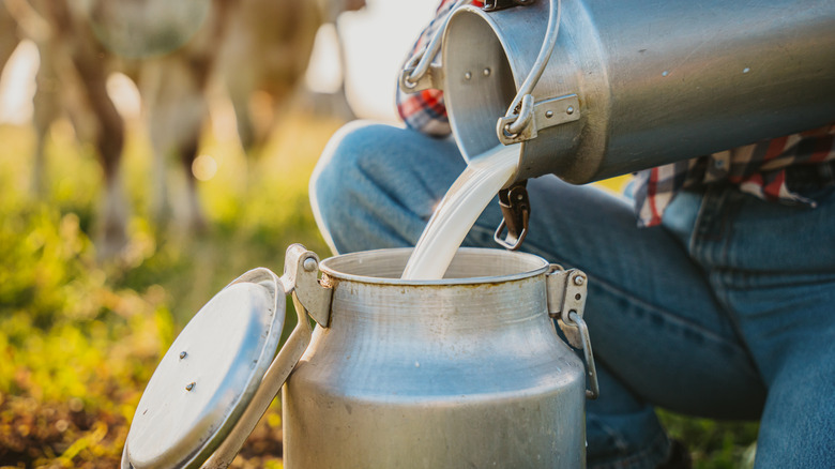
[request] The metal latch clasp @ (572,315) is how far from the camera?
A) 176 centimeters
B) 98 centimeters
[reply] B
